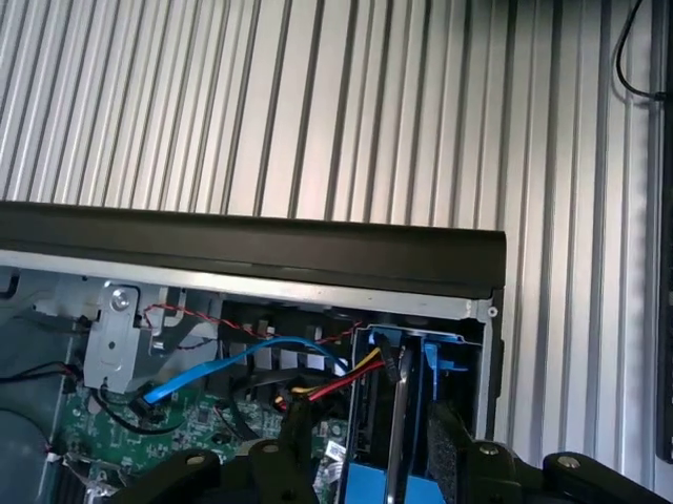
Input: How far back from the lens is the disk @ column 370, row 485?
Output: About 8.6 in.
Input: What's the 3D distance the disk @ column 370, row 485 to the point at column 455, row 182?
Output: About 10.8 in.
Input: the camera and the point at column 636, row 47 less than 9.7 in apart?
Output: No.
